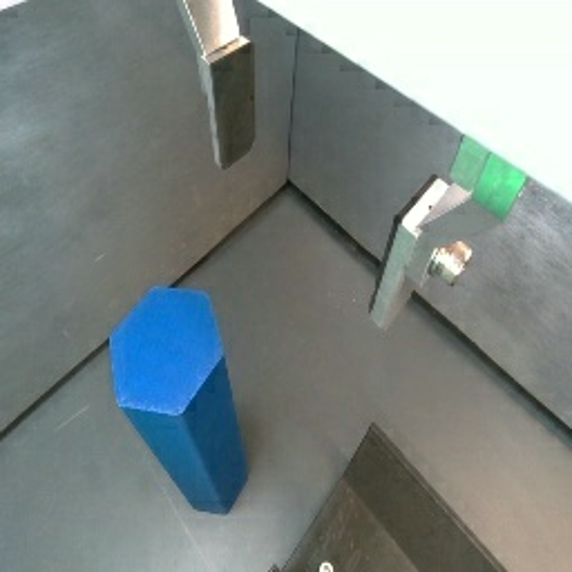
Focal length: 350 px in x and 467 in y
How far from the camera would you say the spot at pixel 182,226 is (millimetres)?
340mm.
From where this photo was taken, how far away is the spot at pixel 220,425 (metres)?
0.17m.
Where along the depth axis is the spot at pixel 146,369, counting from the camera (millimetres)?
144mm.
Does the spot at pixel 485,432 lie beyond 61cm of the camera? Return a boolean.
False
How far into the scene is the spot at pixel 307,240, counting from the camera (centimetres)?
38cm.
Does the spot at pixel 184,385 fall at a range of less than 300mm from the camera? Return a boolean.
True
